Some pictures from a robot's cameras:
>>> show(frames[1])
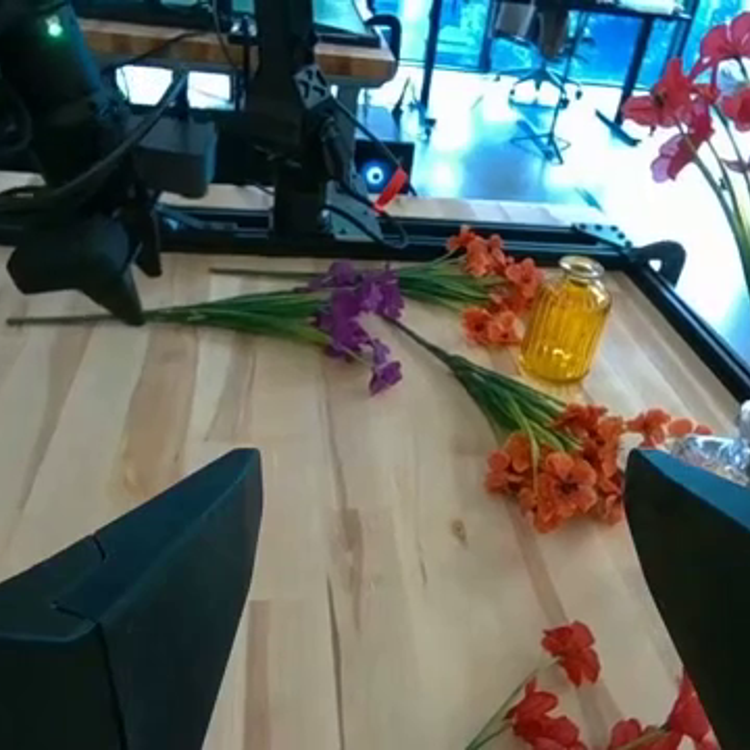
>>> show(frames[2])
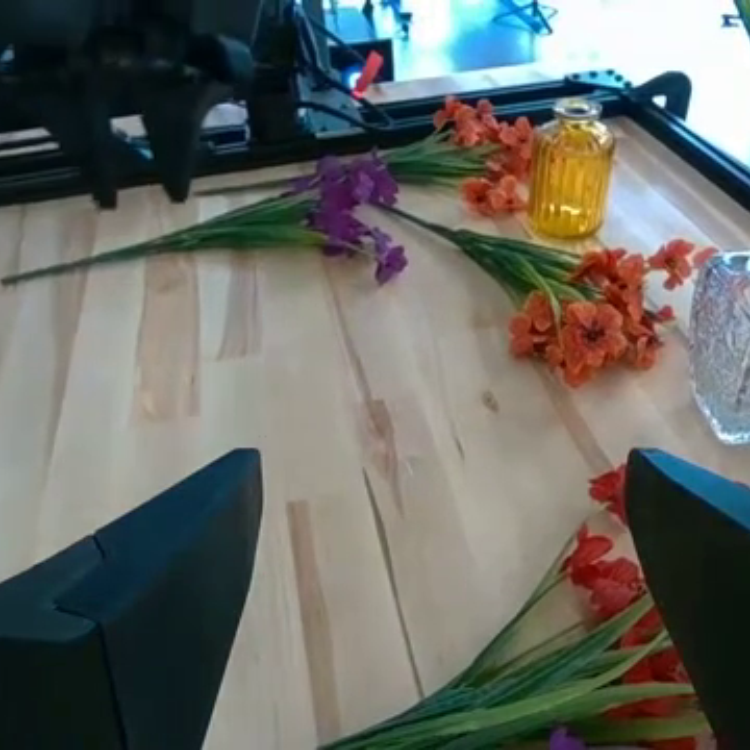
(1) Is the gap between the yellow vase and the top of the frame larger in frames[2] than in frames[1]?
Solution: no
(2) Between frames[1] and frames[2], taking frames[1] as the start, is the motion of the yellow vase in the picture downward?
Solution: no
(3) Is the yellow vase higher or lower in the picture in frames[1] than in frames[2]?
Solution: lower
